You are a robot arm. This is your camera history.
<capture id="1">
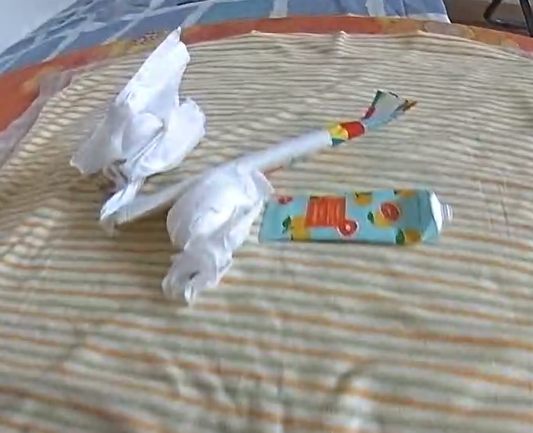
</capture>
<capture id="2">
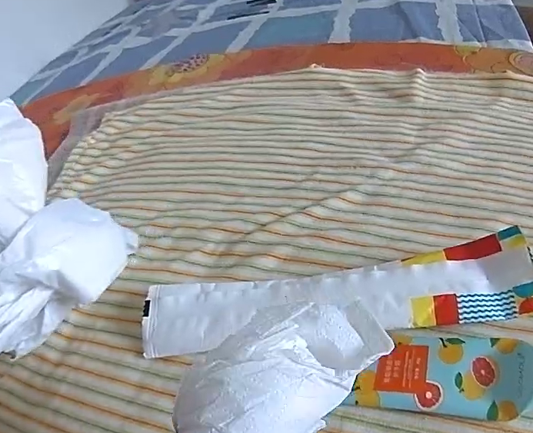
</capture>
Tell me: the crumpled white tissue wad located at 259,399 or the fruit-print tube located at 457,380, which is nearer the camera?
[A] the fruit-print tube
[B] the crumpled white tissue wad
B

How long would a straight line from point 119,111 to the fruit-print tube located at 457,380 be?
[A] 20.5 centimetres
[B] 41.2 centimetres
B

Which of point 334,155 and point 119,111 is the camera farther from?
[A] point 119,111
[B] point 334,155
A

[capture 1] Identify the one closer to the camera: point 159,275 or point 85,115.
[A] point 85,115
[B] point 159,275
B

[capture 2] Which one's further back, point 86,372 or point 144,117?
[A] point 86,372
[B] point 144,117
B

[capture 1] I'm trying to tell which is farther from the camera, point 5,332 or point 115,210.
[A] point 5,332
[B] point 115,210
B

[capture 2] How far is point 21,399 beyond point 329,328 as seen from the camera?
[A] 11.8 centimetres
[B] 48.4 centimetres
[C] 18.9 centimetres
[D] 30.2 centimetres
A

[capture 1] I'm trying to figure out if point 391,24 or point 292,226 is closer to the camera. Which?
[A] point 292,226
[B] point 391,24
A

